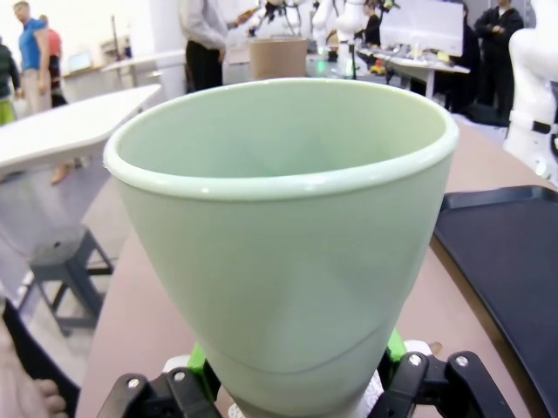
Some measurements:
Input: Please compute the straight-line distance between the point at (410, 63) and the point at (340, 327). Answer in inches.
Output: 82.9 in
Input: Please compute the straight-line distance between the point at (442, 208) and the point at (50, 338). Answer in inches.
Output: 61.3 in
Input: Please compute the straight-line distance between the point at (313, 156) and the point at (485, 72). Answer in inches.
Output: 130.5 in
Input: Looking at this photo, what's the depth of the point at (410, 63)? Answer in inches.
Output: 68.4 in
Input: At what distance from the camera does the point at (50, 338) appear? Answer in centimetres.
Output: 109.7 cm
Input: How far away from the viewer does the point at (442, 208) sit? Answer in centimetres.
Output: 30.9 cm
